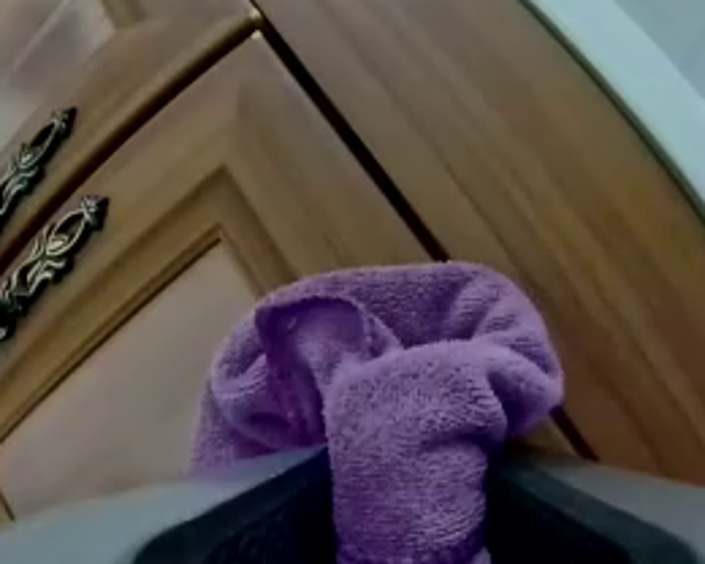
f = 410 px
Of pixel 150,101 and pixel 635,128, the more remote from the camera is pixel 150,101.
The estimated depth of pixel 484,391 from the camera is 9.1 cm.
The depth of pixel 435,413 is 9.0 cm.
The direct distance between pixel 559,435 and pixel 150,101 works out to 17.3 cm.
